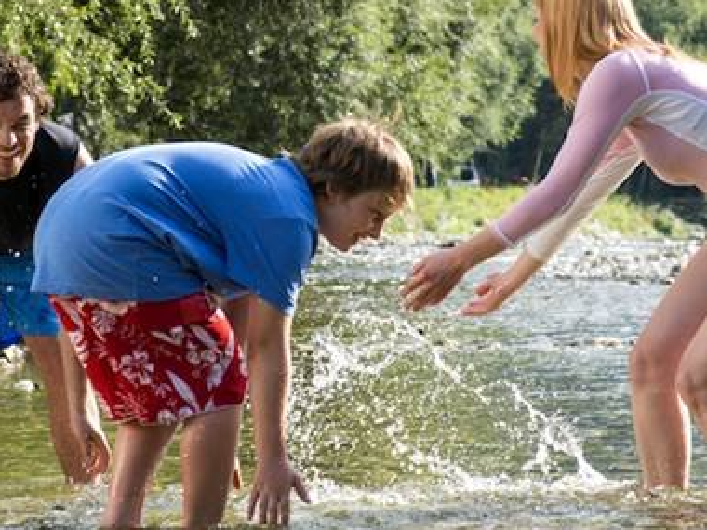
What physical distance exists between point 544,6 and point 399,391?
6.84 meters

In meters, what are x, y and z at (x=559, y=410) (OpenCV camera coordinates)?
(1.07, 0.76, 12.96)

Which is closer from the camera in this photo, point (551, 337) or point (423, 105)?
point (551, 337)

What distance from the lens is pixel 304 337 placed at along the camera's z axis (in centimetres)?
1965

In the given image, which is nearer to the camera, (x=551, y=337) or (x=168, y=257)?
(x=168, y=257)

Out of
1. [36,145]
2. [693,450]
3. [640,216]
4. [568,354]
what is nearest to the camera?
[36,145]

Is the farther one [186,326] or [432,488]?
[432,488]

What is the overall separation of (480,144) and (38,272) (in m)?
62.7

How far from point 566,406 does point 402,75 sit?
75.5 ft

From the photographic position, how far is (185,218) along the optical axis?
264 inches

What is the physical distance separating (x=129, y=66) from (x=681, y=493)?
69.4 ft

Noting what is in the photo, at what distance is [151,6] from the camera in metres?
28.5

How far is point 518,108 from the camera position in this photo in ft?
243

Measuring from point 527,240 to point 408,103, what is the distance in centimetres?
2879

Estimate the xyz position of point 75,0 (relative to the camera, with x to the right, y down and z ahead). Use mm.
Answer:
(-3305, -3140, 29319)

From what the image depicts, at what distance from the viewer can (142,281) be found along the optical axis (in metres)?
6.71

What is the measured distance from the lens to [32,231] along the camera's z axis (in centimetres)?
820

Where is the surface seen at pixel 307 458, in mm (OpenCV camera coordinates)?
(-192, 814, 10375)

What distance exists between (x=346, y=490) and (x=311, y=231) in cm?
258

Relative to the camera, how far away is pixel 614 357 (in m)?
17.3

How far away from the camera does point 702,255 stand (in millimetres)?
7753

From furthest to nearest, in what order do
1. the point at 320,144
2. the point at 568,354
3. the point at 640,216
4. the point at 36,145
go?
1. the point at 640,216
2. the point at 568,354
3. the point at 36,145
4. the point at 320,144

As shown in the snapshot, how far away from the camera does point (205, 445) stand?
23.1ft
